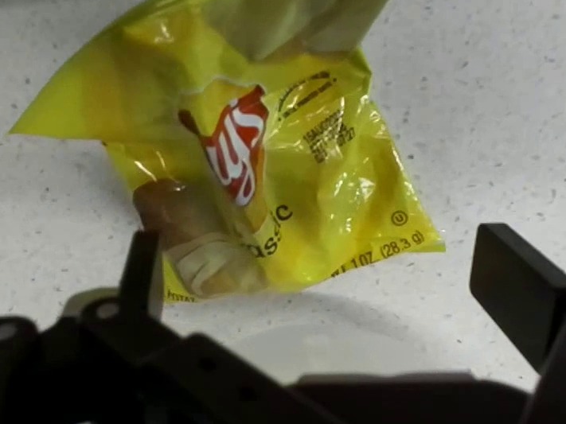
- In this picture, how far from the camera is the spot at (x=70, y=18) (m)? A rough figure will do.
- around 0.21 m
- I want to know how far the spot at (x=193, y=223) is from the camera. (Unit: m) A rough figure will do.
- around 0.23 m
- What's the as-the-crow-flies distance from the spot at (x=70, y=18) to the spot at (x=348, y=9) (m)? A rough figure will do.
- around 0.10 m
